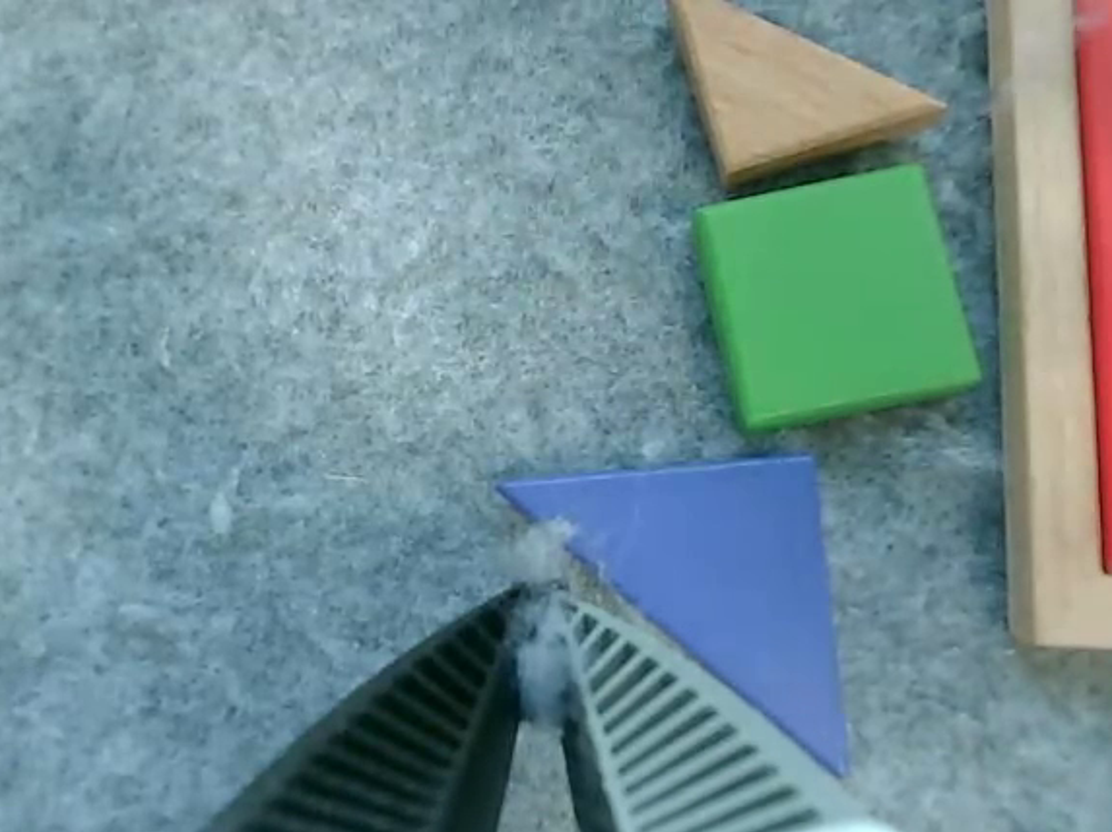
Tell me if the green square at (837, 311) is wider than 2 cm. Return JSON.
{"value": true}
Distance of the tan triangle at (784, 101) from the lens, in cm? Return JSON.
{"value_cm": 13.4}
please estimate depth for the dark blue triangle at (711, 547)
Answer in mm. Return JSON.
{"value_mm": 127}
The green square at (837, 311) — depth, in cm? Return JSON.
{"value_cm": 12.9}
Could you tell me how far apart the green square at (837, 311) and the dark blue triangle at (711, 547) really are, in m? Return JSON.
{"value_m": 0.040}
